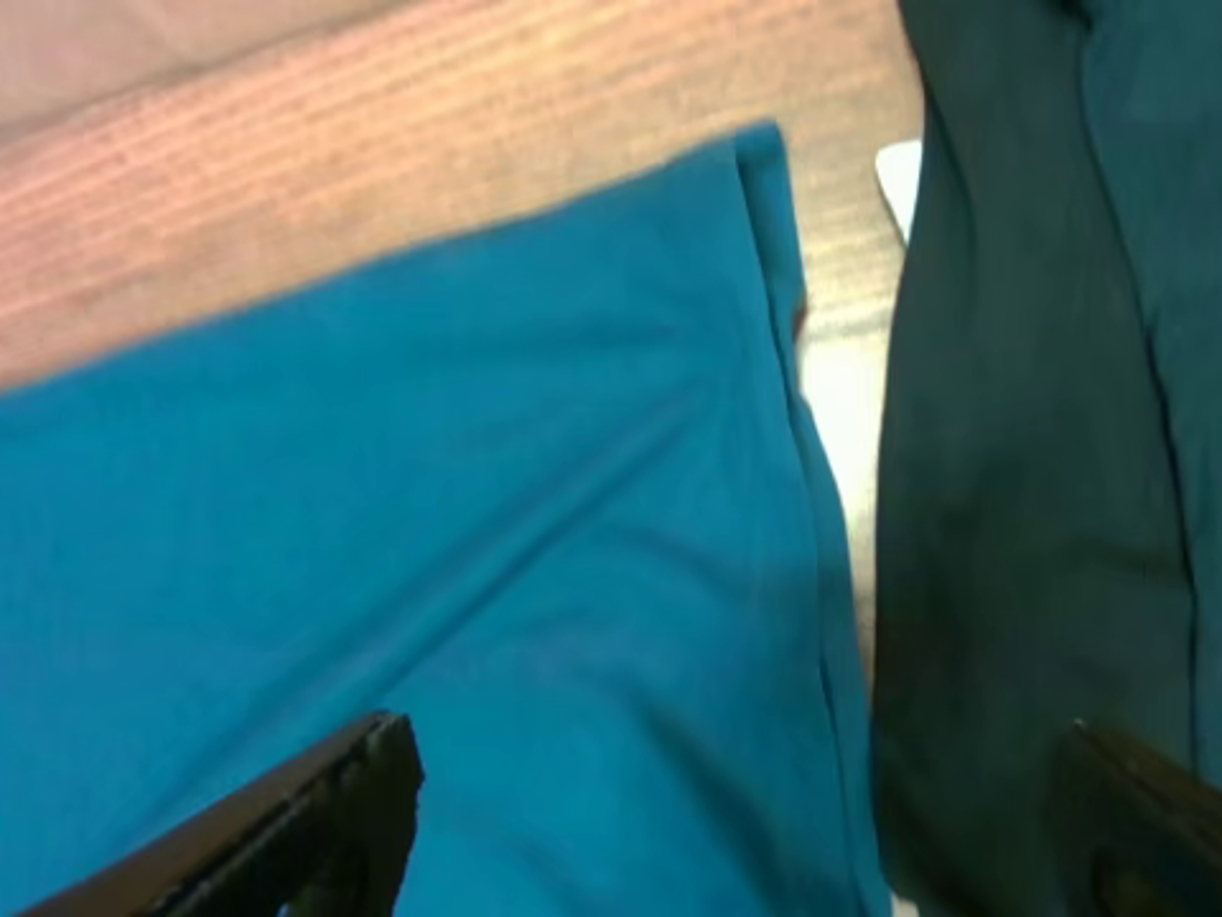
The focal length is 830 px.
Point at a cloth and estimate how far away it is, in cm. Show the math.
Location: (1032, 574)
Edge pixels: (883, 456), (1170, 461)
Apparent span = sqrt((1170 - 883)^2 + (461 - 456)^2) = 287 px
Actual span: about 8.8 cm
Distance from the camera = focal length * actual span / apparent span = 830 * 8.8 / 287 = 25.4 cm
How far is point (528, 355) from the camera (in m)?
0.297
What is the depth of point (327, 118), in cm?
31.8
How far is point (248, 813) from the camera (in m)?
0.067
